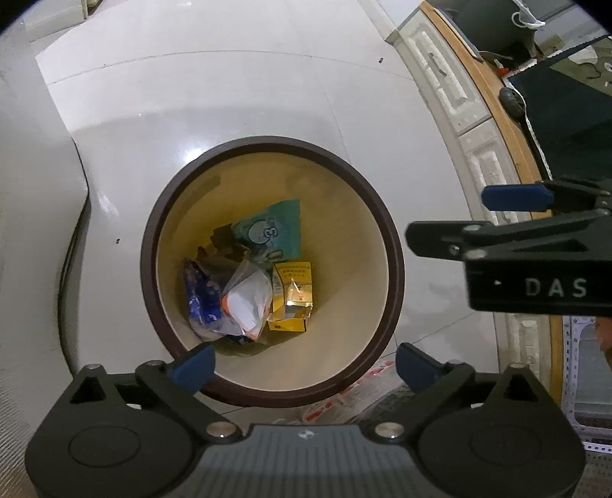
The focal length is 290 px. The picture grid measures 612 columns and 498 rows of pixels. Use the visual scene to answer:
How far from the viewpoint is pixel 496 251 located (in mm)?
73

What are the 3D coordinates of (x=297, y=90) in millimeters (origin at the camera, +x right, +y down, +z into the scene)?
(-18, -456, 579)

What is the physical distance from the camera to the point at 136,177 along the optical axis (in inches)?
16.81

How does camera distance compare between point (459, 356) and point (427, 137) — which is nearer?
point (459, 356)

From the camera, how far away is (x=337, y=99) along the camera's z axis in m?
0.62

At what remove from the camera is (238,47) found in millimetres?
535

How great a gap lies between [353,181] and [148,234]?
20.6 cm

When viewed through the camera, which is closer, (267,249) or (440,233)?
(440,233)

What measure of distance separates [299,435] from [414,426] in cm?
2.9

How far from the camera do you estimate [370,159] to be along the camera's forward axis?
2.055 ft

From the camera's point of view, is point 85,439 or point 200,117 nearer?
point 85,439

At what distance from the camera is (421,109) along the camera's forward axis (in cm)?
74.8

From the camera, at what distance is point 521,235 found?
2.96 inches

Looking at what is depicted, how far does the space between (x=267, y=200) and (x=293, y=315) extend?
163 millimetres

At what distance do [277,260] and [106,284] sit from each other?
0.29 meters

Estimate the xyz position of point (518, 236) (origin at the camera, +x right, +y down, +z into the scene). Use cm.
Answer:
(7.2, -1.5, 7.7)

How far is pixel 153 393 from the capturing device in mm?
75

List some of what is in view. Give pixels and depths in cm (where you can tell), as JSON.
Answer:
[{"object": "bin", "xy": [393, 245], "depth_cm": 28.9}, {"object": "yellow box", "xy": [292, 294], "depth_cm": 40.3}, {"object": "clear bag", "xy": [248, 299]}]
